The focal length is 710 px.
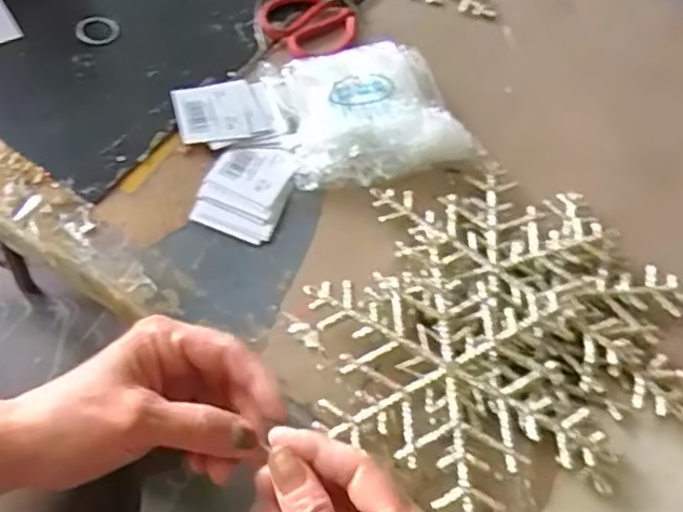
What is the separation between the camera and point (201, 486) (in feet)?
3.455

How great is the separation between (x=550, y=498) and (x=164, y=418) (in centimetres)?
22.5

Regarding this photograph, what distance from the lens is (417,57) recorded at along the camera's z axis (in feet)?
1.912

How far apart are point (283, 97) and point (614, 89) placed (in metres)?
0.272

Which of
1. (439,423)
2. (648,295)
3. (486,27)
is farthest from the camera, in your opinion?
(486,27)

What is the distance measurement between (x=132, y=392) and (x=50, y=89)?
30.7cm

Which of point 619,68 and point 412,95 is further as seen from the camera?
point 619,68

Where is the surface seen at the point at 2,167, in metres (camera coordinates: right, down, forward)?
(-0.240, -0.062, 0.471)

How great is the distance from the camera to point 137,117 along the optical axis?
0.513 m

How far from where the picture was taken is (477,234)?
0.501 m

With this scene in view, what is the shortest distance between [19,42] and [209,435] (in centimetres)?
39.1

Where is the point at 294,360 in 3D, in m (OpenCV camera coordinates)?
(-0.030, 0.063, 0.437)

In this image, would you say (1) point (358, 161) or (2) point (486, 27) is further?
(2) point (486, 27)

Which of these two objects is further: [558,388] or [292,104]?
[292,104]

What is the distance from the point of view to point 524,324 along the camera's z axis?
0.459m

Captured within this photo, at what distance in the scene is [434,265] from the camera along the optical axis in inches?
18.53

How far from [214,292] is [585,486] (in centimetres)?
23.9

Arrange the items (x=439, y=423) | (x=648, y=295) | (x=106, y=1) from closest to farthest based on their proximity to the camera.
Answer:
1. (x=439, y=423)
2. (x=648, y=295)
3. (x=106, y=1)

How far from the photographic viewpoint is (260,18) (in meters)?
0.593

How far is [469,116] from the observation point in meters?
0.592

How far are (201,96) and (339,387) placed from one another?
251mm

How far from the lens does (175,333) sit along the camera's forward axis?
33.4 centimetres

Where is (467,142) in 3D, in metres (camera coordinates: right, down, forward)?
(0.092, -0.086, 0.535)
